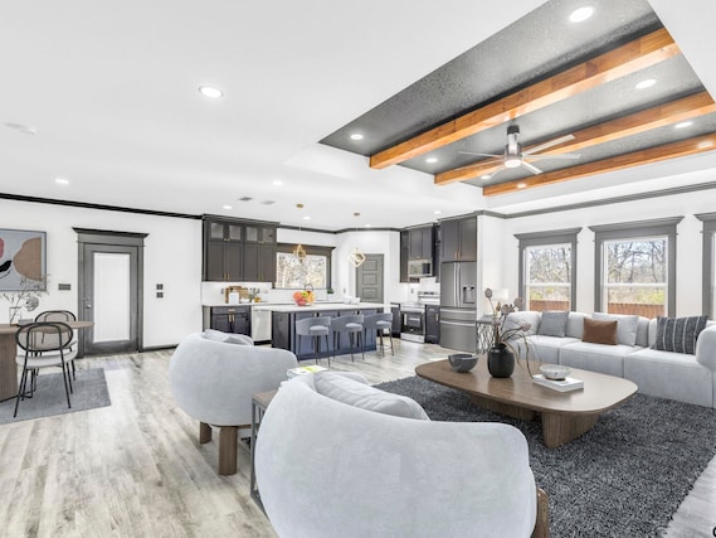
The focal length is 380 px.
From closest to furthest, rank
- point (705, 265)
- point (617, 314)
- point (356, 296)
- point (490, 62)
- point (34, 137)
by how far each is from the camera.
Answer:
point (490, 62) → point (34, 137) → point (705, 265) → point (617, 314) → point (356, 296)

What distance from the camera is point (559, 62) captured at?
8.45ft

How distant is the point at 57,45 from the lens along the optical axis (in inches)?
82.9

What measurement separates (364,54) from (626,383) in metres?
3.42

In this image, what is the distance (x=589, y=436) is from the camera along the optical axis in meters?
3.06

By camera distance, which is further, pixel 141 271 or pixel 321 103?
pixel 141 271

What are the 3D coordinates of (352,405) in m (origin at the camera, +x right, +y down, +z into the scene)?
(-0.02, 0.50, 1.40)

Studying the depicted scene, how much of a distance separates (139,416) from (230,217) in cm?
466

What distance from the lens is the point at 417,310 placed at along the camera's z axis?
26.9 feet

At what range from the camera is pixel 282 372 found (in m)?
2.78

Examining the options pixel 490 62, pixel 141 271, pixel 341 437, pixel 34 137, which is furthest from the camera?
pixel 141 271

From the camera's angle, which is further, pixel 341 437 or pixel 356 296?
pixel 356 296

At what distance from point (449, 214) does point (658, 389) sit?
4200 mm

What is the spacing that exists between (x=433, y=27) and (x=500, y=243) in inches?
231

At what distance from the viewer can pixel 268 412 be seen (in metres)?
1.53

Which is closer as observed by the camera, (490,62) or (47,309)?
(490,62)

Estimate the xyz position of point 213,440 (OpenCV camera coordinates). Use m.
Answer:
(-1.17, 1.39, 3.14)

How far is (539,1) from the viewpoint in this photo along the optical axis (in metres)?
1.67

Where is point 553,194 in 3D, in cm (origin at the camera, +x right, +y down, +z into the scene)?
(295, -112, 563)

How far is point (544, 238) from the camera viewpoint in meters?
6.58

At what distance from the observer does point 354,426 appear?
1205mm

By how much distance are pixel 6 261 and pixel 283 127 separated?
5454 millimetres

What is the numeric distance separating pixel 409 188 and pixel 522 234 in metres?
2.88
